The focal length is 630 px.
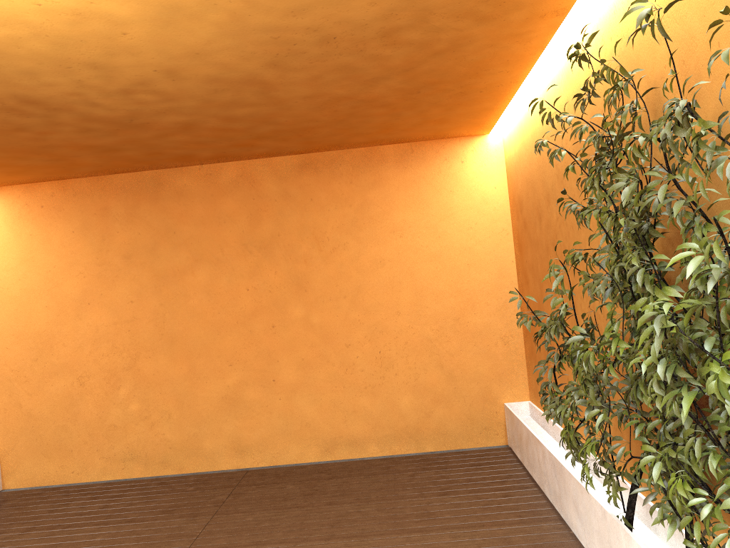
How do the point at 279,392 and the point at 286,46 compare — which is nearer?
the point at 286,46

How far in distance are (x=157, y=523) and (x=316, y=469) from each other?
5.02 ft

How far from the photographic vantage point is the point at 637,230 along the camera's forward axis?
218 centimetres

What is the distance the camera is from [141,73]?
12.0 ft

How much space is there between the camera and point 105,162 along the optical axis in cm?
573

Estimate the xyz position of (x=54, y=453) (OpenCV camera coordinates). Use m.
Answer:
(-3.07, 1.77, 6.25)

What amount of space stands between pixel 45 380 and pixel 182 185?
236 cm

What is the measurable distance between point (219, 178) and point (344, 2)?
351 cm

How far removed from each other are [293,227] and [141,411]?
2343 millimetres

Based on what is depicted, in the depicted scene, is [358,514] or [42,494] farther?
[42,494]

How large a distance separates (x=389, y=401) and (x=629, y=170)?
4.14 meters

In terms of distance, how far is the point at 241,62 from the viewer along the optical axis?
364 cm

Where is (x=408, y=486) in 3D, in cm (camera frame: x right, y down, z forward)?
(35, 171, 508)

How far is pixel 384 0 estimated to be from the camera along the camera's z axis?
3030mm

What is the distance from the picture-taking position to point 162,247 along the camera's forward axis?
20.5 ft

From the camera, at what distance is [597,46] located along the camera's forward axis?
3373mm

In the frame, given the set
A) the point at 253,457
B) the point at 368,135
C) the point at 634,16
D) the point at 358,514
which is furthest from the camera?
the point at 253,457

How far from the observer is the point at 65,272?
628cm

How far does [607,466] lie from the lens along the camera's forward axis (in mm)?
2596

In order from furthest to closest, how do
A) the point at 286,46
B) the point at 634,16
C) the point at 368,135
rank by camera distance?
the point at 368,135 → the point at 286,46 → the point at 634,16

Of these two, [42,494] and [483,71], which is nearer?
[483,71]

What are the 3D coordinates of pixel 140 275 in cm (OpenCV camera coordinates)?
(-222, 2, 625)

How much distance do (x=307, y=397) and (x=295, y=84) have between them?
3.18 m
